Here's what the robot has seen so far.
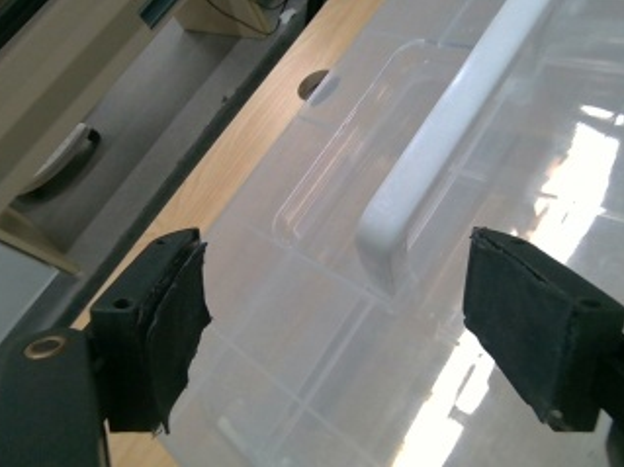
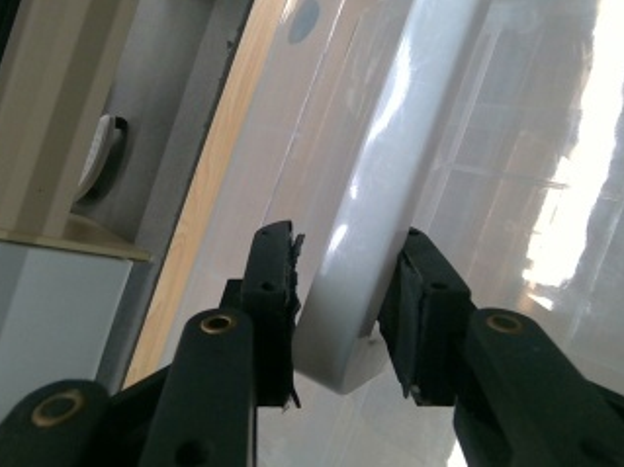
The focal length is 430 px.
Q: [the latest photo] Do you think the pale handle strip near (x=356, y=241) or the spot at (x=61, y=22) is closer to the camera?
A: the pale handle strip near (x=356, y=241)
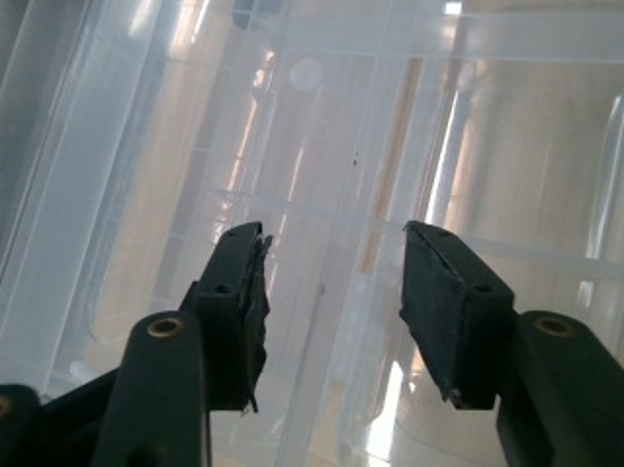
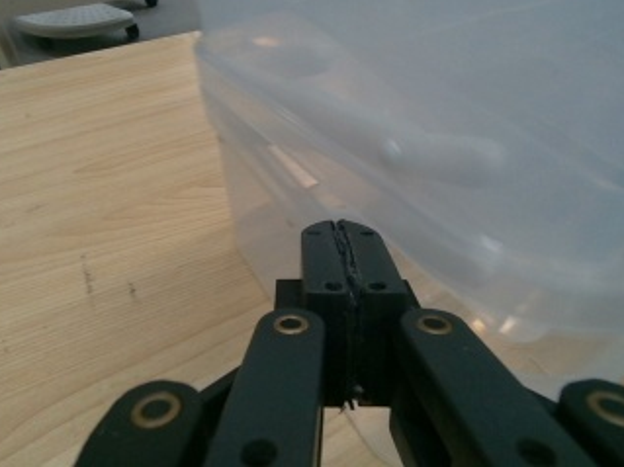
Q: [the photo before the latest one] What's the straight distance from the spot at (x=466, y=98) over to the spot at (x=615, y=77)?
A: 0.3ft
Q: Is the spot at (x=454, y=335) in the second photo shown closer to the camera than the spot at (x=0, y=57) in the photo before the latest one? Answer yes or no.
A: yes
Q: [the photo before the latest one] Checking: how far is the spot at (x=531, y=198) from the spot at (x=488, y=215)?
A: 0.1ft
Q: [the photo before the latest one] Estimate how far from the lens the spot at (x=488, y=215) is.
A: 0.9ft
